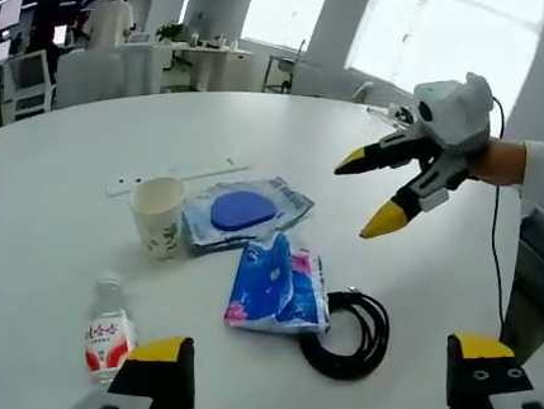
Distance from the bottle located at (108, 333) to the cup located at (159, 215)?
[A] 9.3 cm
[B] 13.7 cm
[B]
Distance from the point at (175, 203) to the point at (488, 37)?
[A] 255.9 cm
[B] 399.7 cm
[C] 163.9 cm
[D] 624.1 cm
[A]
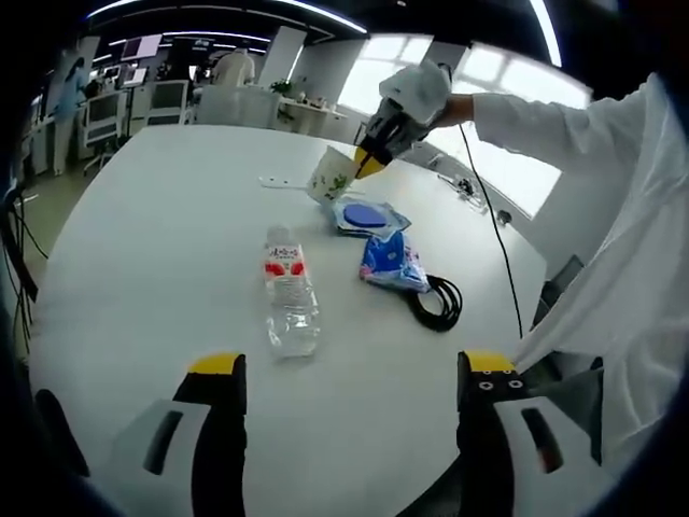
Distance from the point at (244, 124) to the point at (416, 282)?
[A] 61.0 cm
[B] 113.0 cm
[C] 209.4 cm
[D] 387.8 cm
[B]
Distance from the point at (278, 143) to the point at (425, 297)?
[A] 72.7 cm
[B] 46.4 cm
[A]
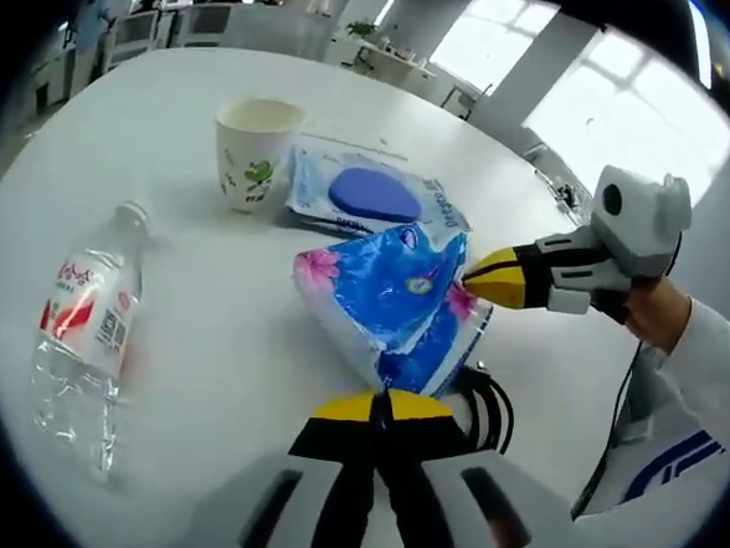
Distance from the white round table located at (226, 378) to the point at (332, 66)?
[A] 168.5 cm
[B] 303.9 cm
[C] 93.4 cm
[C]
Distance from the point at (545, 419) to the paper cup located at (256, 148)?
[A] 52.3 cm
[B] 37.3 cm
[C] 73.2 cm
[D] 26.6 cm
[B]
